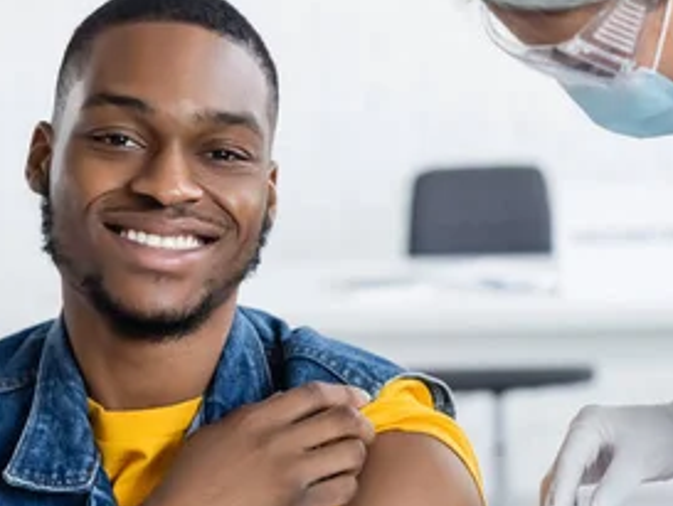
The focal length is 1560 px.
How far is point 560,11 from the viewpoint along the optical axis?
1128 mm

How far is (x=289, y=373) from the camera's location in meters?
1.34

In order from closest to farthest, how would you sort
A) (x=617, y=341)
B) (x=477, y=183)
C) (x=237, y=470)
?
(x=237, y=470)
(x=617, y=341)
(x=477, y=183)

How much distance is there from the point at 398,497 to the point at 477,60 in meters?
2.66

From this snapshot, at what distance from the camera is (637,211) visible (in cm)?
260

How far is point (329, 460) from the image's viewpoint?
1.16 meters

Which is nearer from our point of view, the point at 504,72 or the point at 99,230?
the point at 99,230

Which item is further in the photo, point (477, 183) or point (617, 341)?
point (477, 183)

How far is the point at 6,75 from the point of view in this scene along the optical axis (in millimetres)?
3843

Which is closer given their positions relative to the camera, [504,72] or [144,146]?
[144,146]

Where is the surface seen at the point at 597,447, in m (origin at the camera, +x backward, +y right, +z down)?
(-1.46, 0.25, 0.18)

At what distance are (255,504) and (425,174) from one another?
2.32m

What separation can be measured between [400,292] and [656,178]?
4.08 feet

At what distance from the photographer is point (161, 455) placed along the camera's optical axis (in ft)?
4.27

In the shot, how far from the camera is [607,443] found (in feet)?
4.83

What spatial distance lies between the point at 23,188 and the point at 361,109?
842 millimetres

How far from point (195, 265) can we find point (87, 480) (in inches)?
7.5

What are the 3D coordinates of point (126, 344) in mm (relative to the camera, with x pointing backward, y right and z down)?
(-1321, -174, 76)

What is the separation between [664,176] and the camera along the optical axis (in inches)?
148

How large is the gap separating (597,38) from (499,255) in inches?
87.6

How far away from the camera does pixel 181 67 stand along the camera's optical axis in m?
1.28

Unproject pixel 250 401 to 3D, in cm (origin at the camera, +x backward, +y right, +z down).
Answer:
(-132, -7, 12)

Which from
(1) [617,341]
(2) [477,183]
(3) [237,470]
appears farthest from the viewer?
(2) [477,183]
